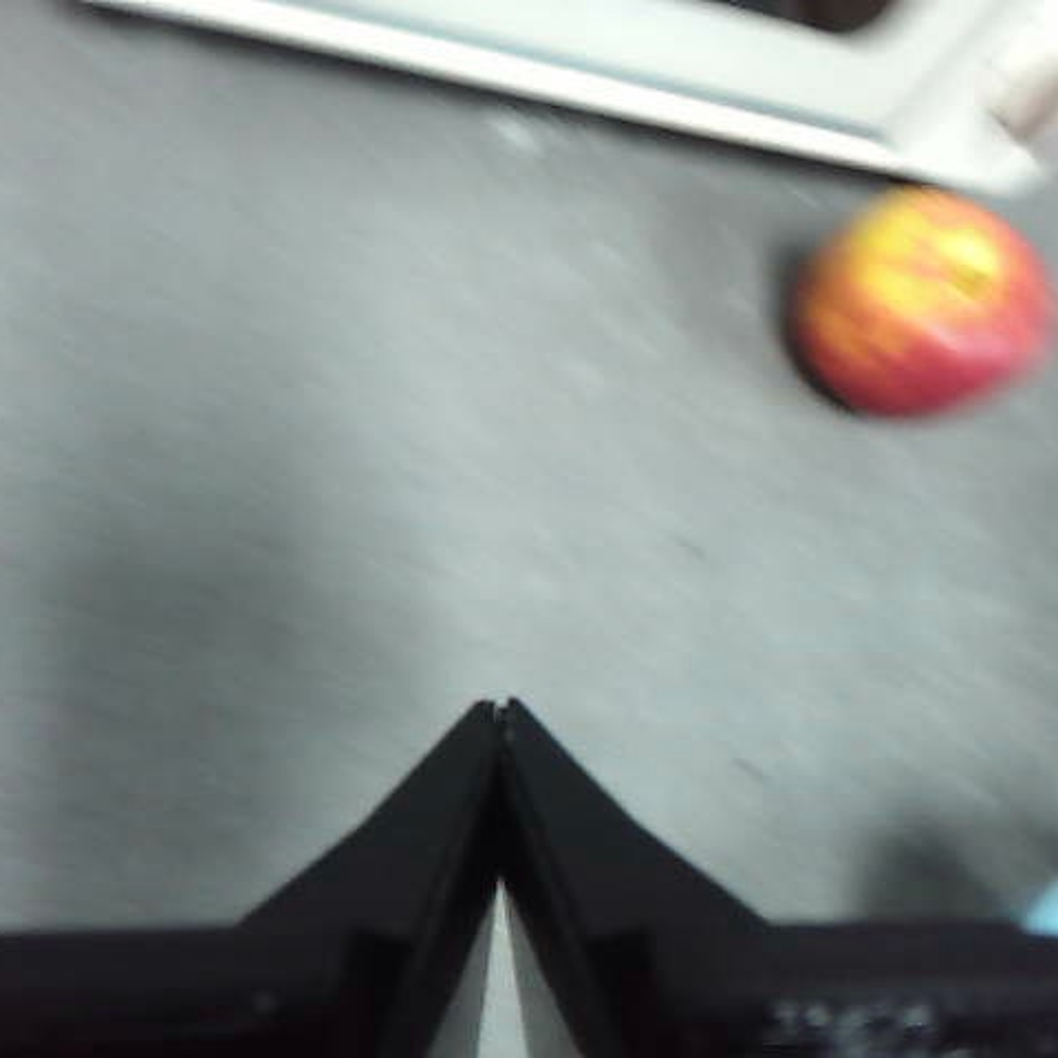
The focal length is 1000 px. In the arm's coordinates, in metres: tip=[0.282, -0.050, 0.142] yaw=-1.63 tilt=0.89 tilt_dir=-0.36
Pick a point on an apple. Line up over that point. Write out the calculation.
Apple: pixel (922, 300)
Where the gripper would land: (316, 880)
Gap right in the picture ≈ 0.170 m
Gap up in the picture ≈ 0.176 m
Picture right, in the arm's axes = (cos(yaw), sin(yaw)) = (cos(-1.63), sin(-1.63)) = (-0.059, -0.998)
Picture up, in the arm's axes = (-sin(yaw), cos(yaw)) = (0.998, -0.059)
Move = gap right × picture right + gap up × picture up = 0.170 × (-0.059, -0.998) + 0.176 × (0.998, -0.059) = (0.166, -0.180) m
New position = tip + move = (0.282, -0.050) + (0.166, -0.180) = (0.448, -0.230) m
Distance to move = √(0.166² + (-0.180)²) = 0.245 m
Lined up to begin with (within 0.02 m)? 0.245 ≥ 0.02, so no
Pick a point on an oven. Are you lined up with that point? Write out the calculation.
Oven: pixel (702, 78)
Where the gripper would land: (316, 880)
Gap right in the picture ≈ 0.105 m
Gap up in the picture ≈ 0.264 m
Picture right, in the arm's axes = (cos(yaw), sin(yaw)) = (cos(-1.63), sin(-1.63)) = (-0.059, -0.998)
Picture up, in the arm's axes = (-sin(yaw), cos(yaw)) = (0.998, -0.059)
Move = gap right × picture right + gap up × picture up = 0.105 × (-0.059, -0.998) + 0.264 × (0.998, -0.059) = (0.257, -0.120) m
New position = tip + move = (0.282, -0.050) + (0.257, -0.120) = (0.539, -0.170) m
Distance to move = √(0.257² + (-0.120)²) = 0.284 m
Lined up (within 0.02 m)? 0.284 ≥ 0.02, so no
